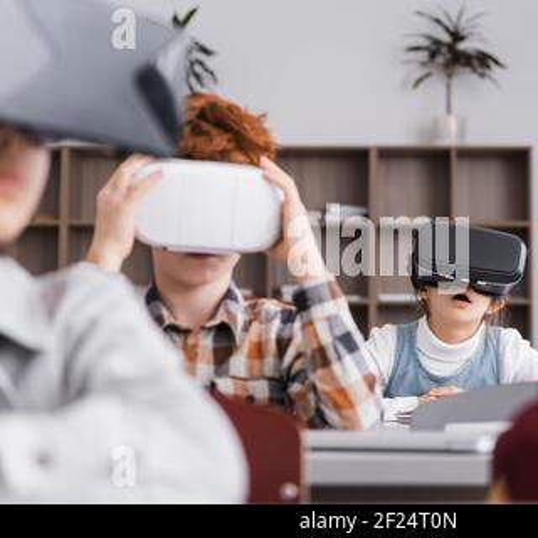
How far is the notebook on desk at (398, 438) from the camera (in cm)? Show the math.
Endpoints: (302, 437), (495, 440)
True size ~ 19.1 cm
Apparent size = sqrt((495 - 302)**2 + (440 - 437)**2) = 193 px
Focal length ~ 1030 px
Distance from the camera = focal length * true size / apparent size = 1030 * 19.1 / 193 = 101.9 cm
